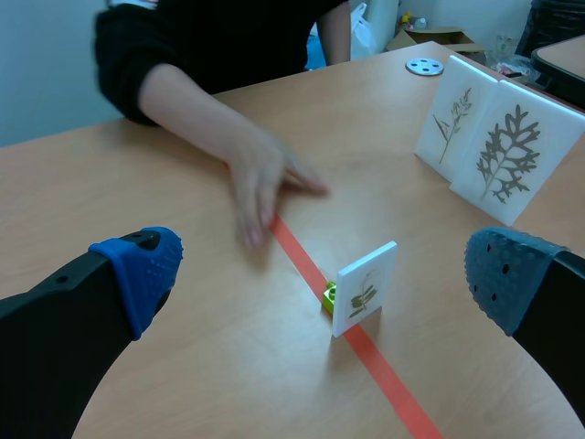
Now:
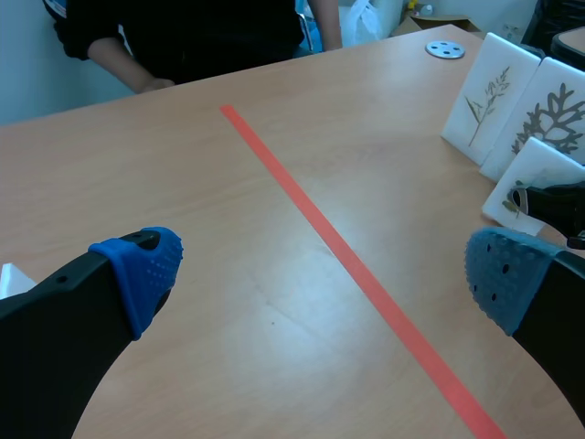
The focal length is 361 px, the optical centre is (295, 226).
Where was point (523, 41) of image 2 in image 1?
[516, 51]
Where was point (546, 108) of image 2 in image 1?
[504, 128]
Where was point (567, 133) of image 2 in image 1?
[525, 153]
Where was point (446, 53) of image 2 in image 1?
[425, 70]
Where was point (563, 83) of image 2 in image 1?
[518, 105]
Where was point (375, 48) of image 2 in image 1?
[356, 66]
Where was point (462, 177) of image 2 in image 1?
[432, 194]
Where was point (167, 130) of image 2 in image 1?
[148, 152]
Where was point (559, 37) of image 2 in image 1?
[538, 51]
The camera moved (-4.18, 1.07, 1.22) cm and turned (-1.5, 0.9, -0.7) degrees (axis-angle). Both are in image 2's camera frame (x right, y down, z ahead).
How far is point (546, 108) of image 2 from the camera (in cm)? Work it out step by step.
Match in image 1: (504, 128)
Lens distortion: small
With the camera's turn undone = (504, 128) rotated by (1.5, -0.9, 0.7) degrees = (499, 121)
Shift in x = 499 − 546 = -47 px
Pixels from centre = 499 − 295 = 204 px
Depth = (focal length × move right − pixels from centre × move ahead) / shift = (361 × (-4.18) − 204 × 1.22) / (-47) = (-1508.98 − 248.88) / (-47) = -1757.86 / (-47) = 37.4 cm
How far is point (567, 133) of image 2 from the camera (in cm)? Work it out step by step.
Match in image 1: (525, 153)
Lens distortion: small
With the camera's turn undone = (525, 153) rotated by (1.5, -0.9, 0.7) degrees = (519, 147)
Shift in x = 519 − 567 = -48 px
Pixels from centre = 519 − 295 = 224 px
Depth = (focal length × move right − pixels from centre × move ahead) / shift = (361 × (-4.18) − 224 × 1.22) / (-48) = (-1508.98 − 273.28) / (-48) = -1782.26 / (-48) = 37.1 cm
